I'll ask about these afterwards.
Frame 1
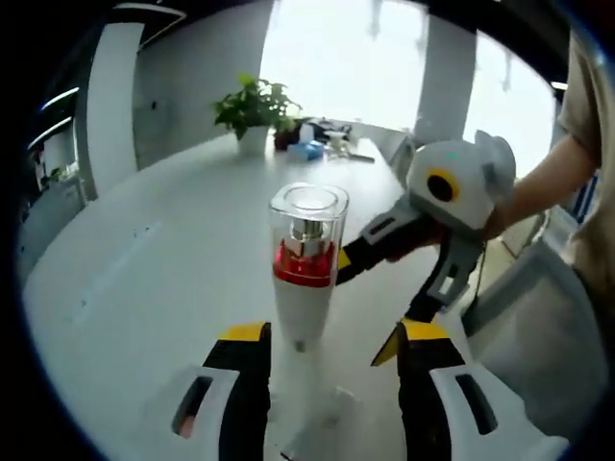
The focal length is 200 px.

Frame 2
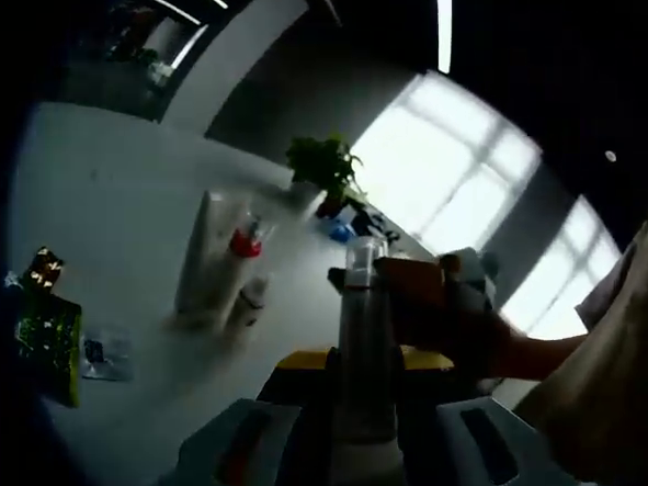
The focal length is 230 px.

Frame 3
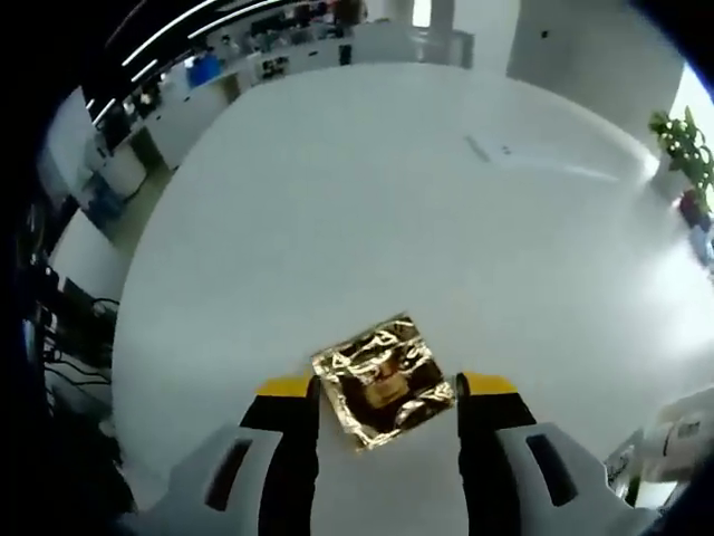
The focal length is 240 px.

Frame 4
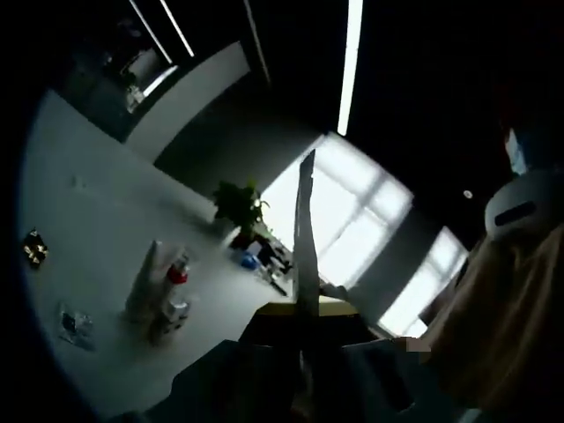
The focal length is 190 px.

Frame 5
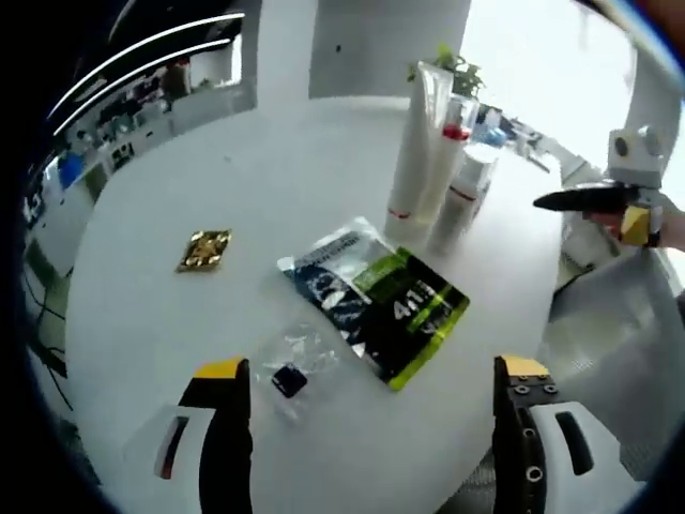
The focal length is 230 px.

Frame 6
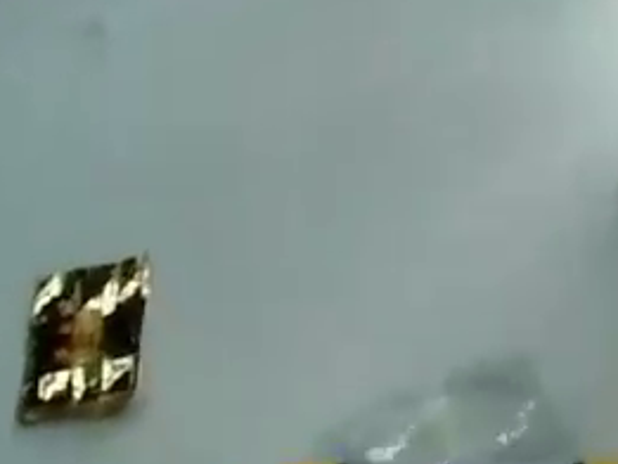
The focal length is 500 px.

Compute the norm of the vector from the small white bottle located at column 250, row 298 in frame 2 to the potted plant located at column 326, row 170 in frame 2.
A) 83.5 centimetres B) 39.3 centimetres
A)
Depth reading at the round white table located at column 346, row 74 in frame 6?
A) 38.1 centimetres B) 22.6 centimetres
B)
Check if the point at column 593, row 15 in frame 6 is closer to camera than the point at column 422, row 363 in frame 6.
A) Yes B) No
B)
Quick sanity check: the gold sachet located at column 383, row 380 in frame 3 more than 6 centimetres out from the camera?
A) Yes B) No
A)
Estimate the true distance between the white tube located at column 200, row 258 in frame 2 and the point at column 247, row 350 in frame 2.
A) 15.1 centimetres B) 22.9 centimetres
A)
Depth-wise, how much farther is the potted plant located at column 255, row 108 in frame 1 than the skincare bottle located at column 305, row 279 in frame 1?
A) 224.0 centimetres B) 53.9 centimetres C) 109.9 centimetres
B)
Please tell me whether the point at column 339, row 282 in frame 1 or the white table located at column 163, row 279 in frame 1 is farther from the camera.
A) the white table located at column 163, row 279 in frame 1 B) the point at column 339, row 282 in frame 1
A)
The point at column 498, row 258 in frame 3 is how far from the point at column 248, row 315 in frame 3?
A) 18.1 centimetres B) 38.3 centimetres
A)
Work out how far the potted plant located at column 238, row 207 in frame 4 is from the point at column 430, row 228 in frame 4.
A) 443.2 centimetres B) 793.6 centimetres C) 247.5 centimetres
C)
